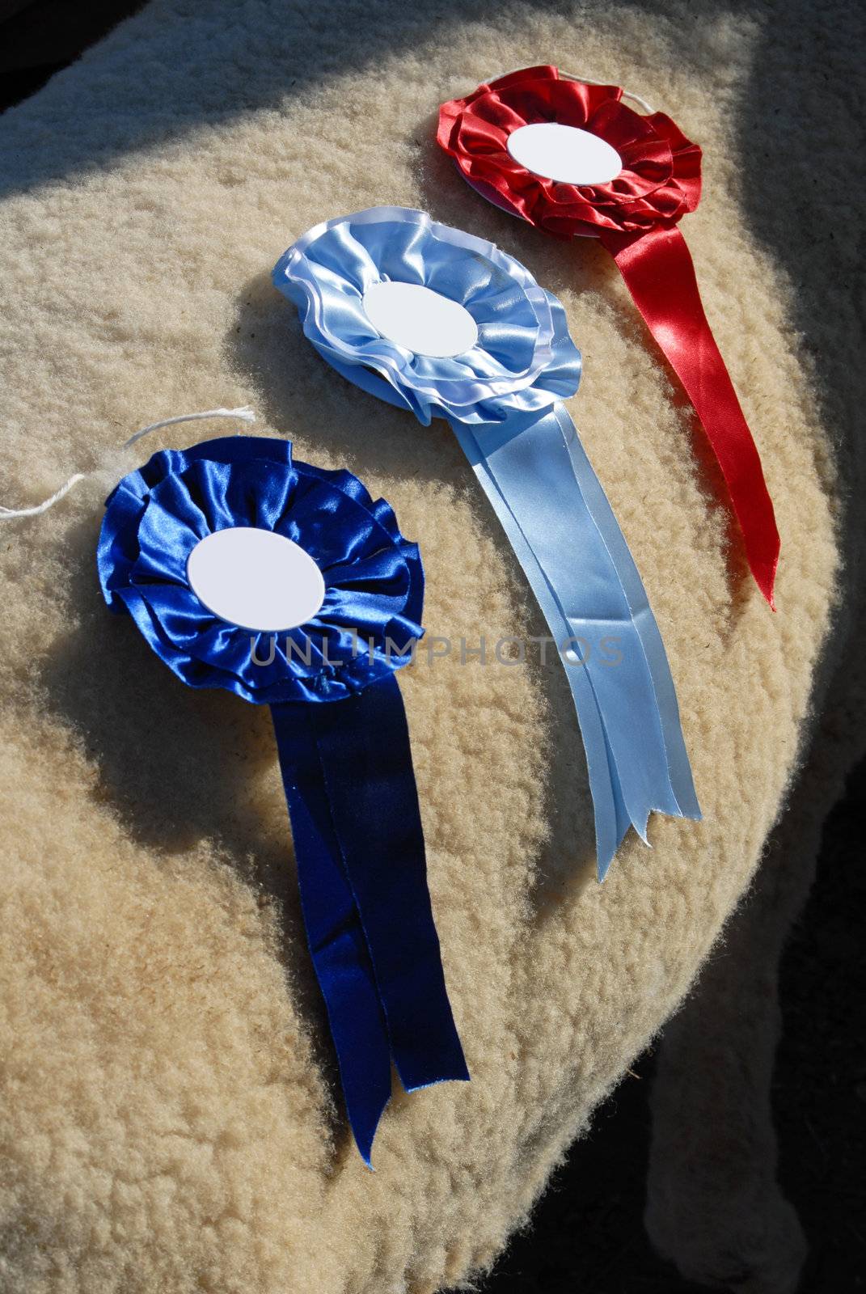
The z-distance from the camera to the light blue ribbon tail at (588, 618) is 66.7 centimeters.
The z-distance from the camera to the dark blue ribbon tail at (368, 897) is 60.3 centimeters.
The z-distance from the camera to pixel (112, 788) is 59.0 centimeters.
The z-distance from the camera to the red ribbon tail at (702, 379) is 73.4 centimeters.
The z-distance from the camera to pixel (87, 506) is 61.5 centimeters.
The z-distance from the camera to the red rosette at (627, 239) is 74.6 centimeters.
